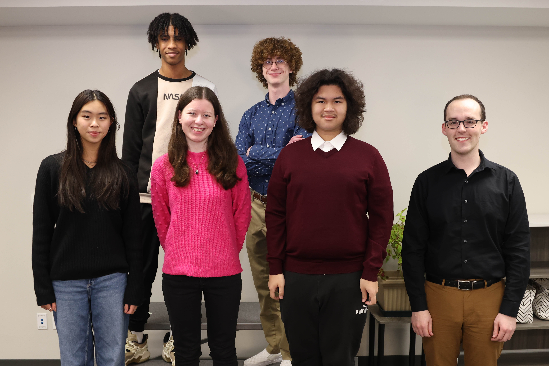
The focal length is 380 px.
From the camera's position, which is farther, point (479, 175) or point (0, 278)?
point (0, 278)

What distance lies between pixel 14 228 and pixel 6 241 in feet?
0.36

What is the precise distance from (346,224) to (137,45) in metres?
2.08

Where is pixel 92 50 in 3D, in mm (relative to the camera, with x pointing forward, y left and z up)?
(2693, 1297, 947)

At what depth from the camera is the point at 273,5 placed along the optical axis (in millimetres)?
2311

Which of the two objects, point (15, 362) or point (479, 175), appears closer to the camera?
point (479, 175)

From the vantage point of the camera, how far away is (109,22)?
8.57ft

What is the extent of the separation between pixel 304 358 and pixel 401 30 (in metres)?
2.30

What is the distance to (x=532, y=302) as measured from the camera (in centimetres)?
244

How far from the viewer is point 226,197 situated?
5.44ft

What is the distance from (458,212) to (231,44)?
188 cm

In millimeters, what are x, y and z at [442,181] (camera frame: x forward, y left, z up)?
(1734, -773, 8)

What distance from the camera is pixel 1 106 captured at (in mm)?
2717

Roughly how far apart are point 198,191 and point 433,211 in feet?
3.46

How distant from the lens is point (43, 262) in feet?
5.05

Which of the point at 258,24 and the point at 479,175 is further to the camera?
the point at 258,24

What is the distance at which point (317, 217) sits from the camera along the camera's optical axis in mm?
1511

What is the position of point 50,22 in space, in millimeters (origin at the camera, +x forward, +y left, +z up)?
(2615, 1553, 1112)

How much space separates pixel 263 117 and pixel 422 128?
4.49 ft

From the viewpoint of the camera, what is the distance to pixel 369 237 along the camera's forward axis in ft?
5.10

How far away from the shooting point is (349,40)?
2713 mm
